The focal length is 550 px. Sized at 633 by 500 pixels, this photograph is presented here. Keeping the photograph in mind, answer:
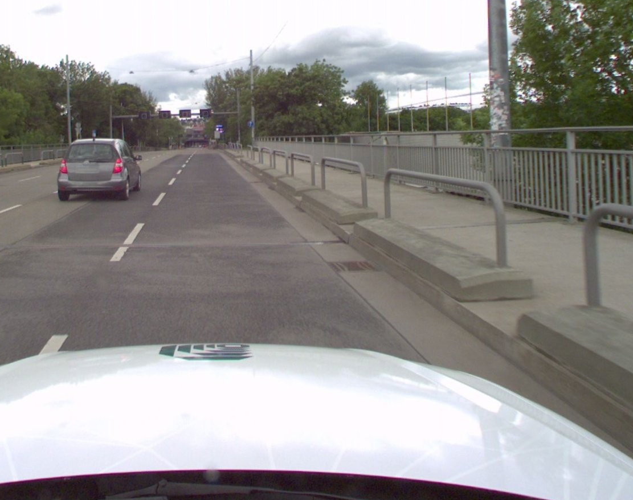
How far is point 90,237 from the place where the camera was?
329 inches

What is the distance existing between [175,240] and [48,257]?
1.96 metres

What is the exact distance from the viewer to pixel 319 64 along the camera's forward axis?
73133mm

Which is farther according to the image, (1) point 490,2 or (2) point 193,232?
(1) point 490,2

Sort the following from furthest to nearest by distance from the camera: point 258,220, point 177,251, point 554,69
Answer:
point 554,69, point 258,220, point 177,251

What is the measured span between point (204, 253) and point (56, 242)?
2.48m

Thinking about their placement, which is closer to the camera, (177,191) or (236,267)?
(236,267)

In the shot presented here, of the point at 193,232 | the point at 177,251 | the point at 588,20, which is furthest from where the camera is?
the point at 588,20

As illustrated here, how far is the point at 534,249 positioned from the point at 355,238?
2.12 m

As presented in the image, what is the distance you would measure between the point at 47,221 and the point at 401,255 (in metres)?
6.60

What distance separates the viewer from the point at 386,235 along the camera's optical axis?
701cm

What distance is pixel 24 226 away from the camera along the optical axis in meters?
8.96

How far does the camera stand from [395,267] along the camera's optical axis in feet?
21.3

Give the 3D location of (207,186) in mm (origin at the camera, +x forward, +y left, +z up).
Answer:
(17345, 3526, 1932)

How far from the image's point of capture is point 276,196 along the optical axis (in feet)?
47.1

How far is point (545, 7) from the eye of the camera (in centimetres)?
1118

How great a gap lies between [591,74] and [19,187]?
55.1ft

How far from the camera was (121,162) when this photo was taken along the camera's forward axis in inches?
494

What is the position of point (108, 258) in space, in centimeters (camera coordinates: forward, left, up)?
(695, 271, -15)

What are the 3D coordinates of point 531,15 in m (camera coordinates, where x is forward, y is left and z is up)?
(11.31, -4.11, 4.56)

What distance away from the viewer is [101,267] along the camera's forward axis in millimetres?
6496

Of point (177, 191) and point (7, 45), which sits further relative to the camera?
point (7, 45)

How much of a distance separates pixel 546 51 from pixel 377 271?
7.37 meters
